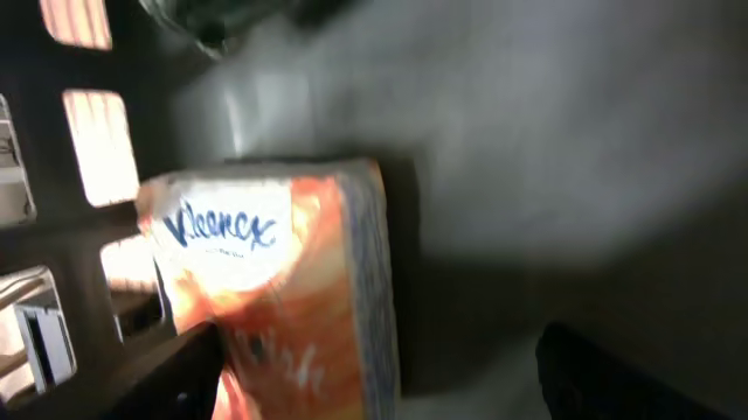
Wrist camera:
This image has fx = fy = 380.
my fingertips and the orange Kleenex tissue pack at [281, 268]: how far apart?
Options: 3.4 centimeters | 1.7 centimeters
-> 3.4 centimeters
